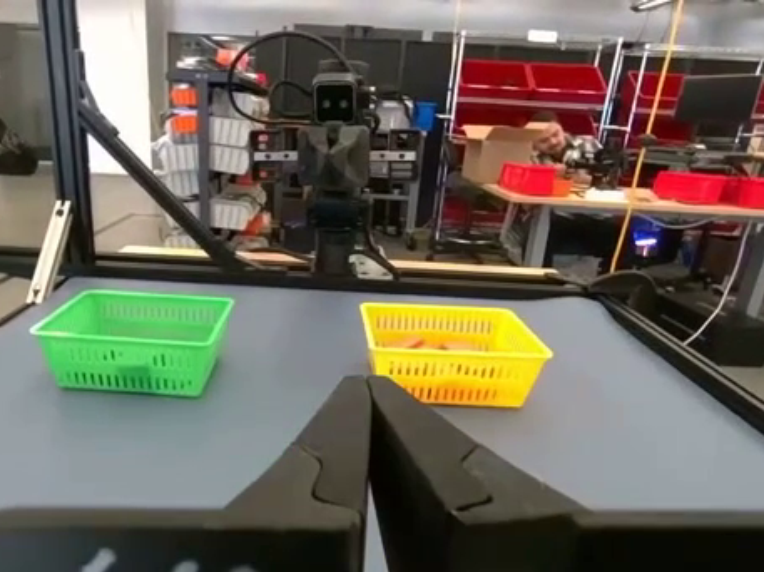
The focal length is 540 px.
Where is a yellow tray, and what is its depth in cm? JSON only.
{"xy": [485, 377], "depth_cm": 44.4}
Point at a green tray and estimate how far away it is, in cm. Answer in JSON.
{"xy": [129, 342], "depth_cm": 42.7}
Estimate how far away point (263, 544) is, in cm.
3.5
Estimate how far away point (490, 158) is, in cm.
268.1
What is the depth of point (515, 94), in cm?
394.0
